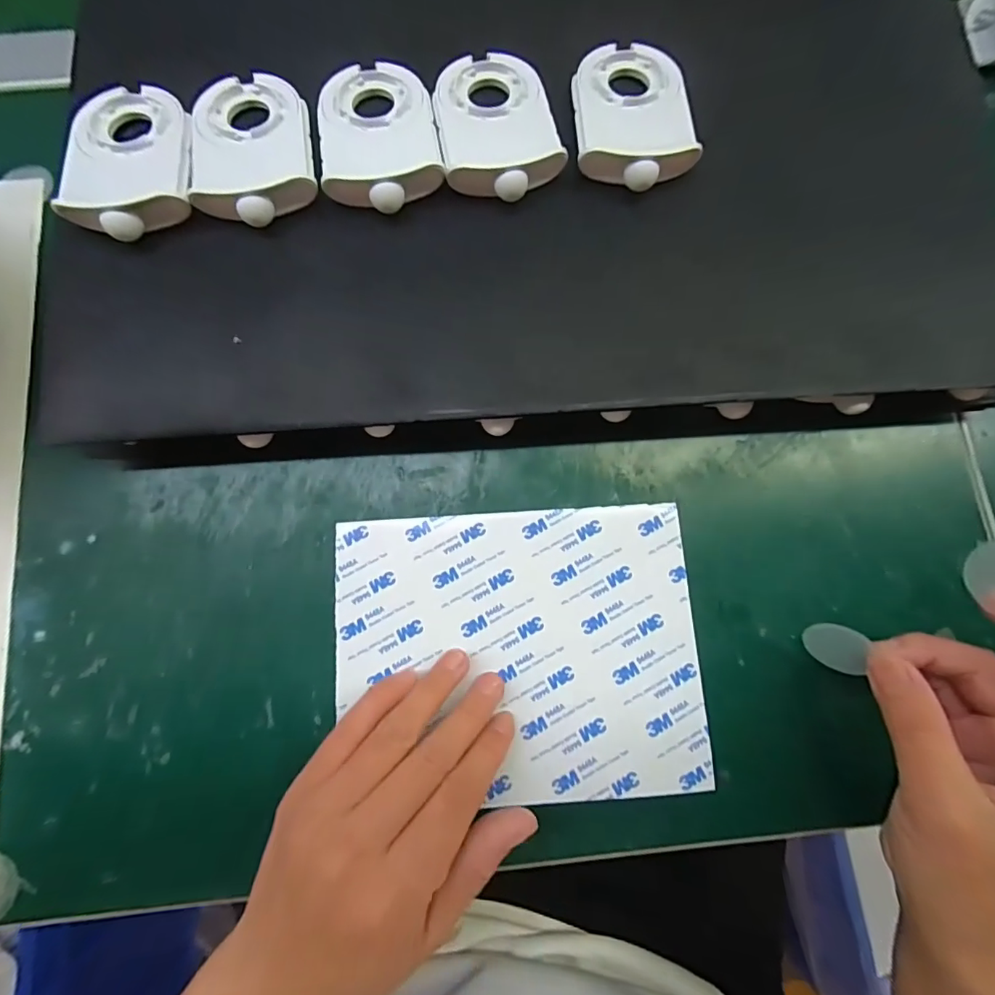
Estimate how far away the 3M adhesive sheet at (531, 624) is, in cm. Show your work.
Endpoints: (335, 656), (697, 656)
Physical size ≈ 17.6 cm
Size in pixels = 697 - 335 = 362 px
Focal length ≈ 490 px
Distance from the camera = focal length * physical size / size in pixels = 490 * 17.6 / 362 = 23.8 cm
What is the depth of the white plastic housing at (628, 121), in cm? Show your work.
Endpoints: (636, 43), (636, 192)
Physical size ≈ 7.5 cm
Size in pixels = 192 - 43 = 149 px
Distance from the camera = focal length * physical size / size in pixels = 490 * 7.5 / 149 = 24.7 cm
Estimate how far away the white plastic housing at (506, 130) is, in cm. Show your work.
Endpoints: (503, 53), (503, 201)
Physical size ≈ 7.5 cm
Size in pixels = 201 - 53 = 148 px
Distance from the camera = focal length * physical size / size in pixels = 490 * 7.5 / 148 = 24.8 cm
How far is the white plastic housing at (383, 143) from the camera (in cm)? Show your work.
Endpoints: (383, 62), (383, 213)
Physical size ≈ 7.5 cm
Size in pixels = 213 - 62 = 151 px
Distance from the camera = focal length * physical size / size in pixels = 490 * 7.5 / 151 = 24.3 cm
